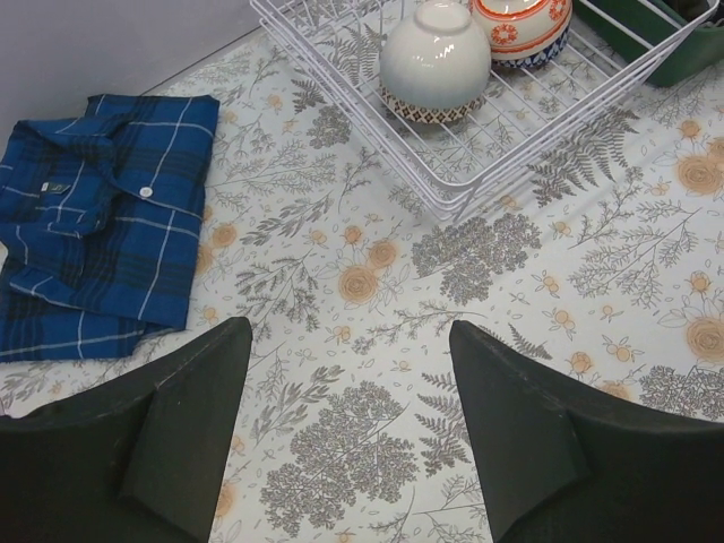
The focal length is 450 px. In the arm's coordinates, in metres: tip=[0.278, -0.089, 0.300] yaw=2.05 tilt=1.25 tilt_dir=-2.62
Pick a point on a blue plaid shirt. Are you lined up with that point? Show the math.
Blue plaid shirt: pixel (102, 189)
Going straight down, the gripper lands at: (384, 404)
Error right in the image ≈ -0.305 m
Error up in the image ≈ 0.223 m
Image right, in the arm's axes = (cos(yaw), sin(yaw)) = (cos(2.05), sin(2.05)) = (-0.461, 0.887)
Image up, in the arm's axes = (-sin(yaw), cos(yaw)) = (-0.887, -0.461)
Move = error right × image right + error up × image up = -0.305 × (-0.461, 0.887) + 0.223 × (-0.887, -0.461) = (-0.057, -0.373) m
New position = tip + move = (0.278, -0.089) + (-0.057, -0.373) = (0.221, -0.462) m
Distance to move = √((-0.057)² + (-0.373)²) = 0.377 m
Lined up (within 0.02 m)? 0.377 ≥ 0.02, so no
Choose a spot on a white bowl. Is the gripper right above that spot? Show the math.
White bowl: pixel (436, 53)
Going straight down, the gripper lands at: (384, 404)
Error right in the image ≈ 0.059 m
Error up in the image ≈ 0.314 m
Image right, in the arm's axes = (cos(yaw), sin(yaw)) = (cos(2.05), sin(2.05)) = (-0.461, 0.887)
Image up, in the arm's axes = (-sin(yaw), cos(yaw)) = (-0.887, -0.461)
Move = error right × image right + error up × image up = 0.059 × (-0.461, 0.887) + 0.314 × (-0.887, -0.461) = (-0.306, -0.092) m
New position = tip + move = (0.278, -0.089) + (-0.306, -0.092) = (-0.028, -0.181) m
Distance to move = √((-0.306)² + (-0.092)²) = 0.320 m
Lined up (within 0.02 m)? 0.320 ≥ 0.02, so no
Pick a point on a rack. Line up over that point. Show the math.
Rack: pixel (454, 164)
Going straight down, the gripper lands at: (384, 404)
Error right in the image ≈ 0.080 m
Error up in the image ≈ 0.251 m
Image right, in the arm's axes = (cos(yaw), sin(yaw)) = (cos(2.05), sin(2.05)) = (-0.461, 0.887)
Image up, in the arm's axes = (-sin(yaw), cos(yaw)) = (-0.887, -0.461)
Move = error right × image right + error up × image up = 0.080 × (-0.461, 0.887) + 0.251 × (-0.887, -0.461) = (-0.260, -0.045) m
New position = tip + move = (0.278, -0.089) + (-0.260, -0.045) = (0.018, -0.134) m
Distance to move = √((-0.260)² + (-0.045)²) = 0.264 m
Lined up to begin with (within 0.02 m)? 0.264 ≥ 0.02, so no
